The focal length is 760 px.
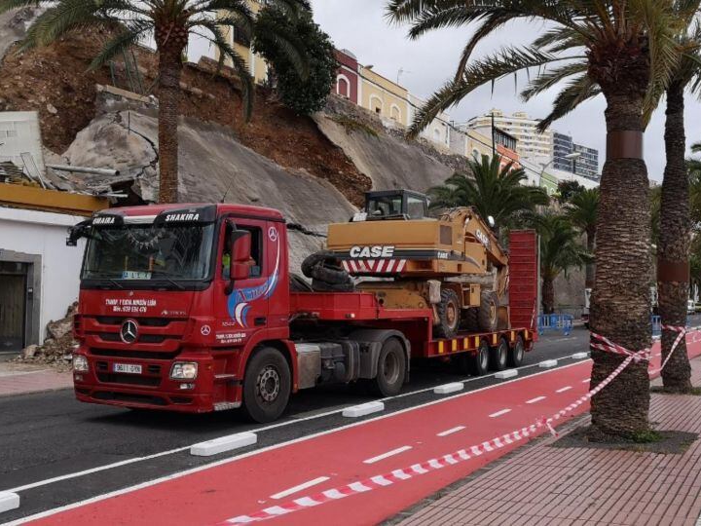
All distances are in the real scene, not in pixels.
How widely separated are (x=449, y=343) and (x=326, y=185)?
24.7m

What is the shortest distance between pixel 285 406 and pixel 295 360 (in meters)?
0.75

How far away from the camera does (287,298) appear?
36.7 ft

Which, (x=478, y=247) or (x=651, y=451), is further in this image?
(x=478, y=247)

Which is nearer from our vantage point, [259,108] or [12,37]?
[12,37]

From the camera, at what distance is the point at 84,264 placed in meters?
10.4

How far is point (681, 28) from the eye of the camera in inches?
376

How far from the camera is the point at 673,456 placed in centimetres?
850

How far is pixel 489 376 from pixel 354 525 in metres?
11.8

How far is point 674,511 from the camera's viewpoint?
244 inches

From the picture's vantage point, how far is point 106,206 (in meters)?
21.8

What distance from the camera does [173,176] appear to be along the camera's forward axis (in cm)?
1741

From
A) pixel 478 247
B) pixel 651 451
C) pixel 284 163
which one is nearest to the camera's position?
pixel 651 451

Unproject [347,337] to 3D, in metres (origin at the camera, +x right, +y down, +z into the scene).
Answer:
(-0.06, 1.26, 12.82)

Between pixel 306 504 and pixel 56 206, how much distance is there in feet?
53.3

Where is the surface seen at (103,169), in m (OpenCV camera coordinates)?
(-7.40, -2.79, 22.59)

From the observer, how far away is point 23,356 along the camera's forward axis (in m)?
18.9

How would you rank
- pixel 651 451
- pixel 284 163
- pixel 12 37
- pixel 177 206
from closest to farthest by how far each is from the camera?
pixel 651 451, pixel 177 206, pixel 12 37, pixel 284 163

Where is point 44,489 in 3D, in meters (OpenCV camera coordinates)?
(-2.83, 2.09, 6.95)

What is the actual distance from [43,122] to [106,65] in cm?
559

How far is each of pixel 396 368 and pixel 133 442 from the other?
5599 mm

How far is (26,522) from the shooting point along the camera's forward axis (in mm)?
5908
